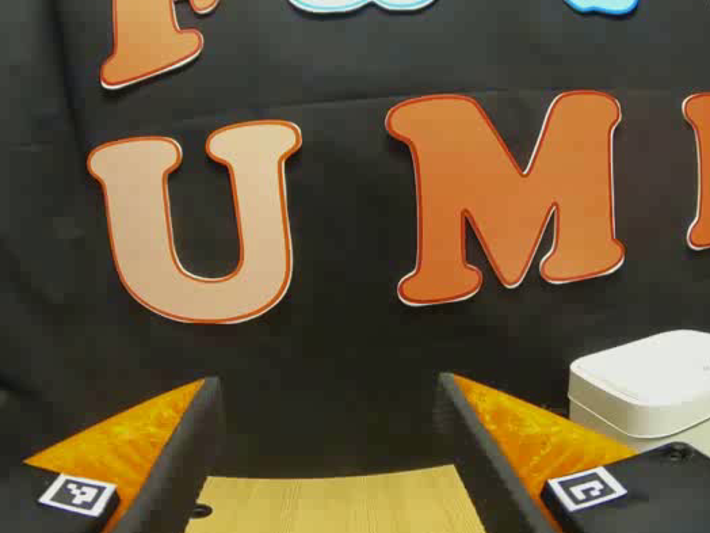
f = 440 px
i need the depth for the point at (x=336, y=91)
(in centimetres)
53.2 cm

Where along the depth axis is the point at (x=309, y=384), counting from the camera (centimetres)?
61.5 cm

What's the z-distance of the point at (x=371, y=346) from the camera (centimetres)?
60.1 cm

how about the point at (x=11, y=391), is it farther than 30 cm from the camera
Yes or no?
Yes

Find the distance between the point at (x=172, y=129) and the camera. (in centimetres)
53.1 cm

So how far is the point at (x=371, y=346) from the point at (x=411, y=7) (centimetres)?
54.6 cm

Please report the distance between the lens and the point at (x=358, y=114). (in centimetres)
53.9 cm

